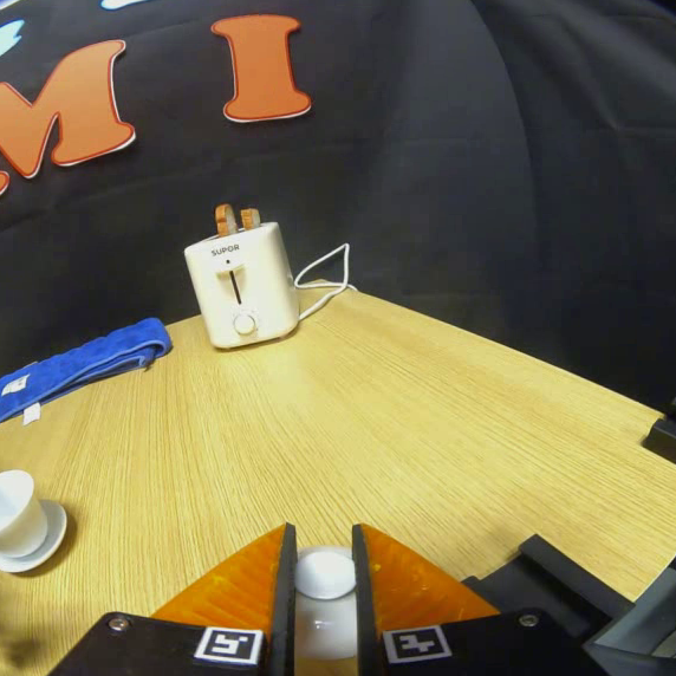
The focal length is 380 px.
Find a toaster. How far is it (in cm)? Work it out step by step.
Pixel: (241, 281)
Opposite edges: (194, 288), (289, 262)
Apparent span = √((289 − 194)² + (288 − 262)²) = 98 px
Physical span ≈ 13.9 cm
Depth = focal length × physical span / apparent span = 380 × 13.9 / 98 = 53.9 cm
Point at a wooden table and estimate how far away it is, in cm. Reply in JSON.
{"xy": [389, 424], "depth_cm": 28.8}
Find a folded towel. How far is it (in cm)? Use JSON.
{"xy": [80, 369], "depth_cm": 53.1}
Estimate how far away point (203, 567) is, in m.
0.181
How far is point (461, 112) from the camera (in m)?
0.599
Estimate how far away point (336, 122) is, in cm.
65.7
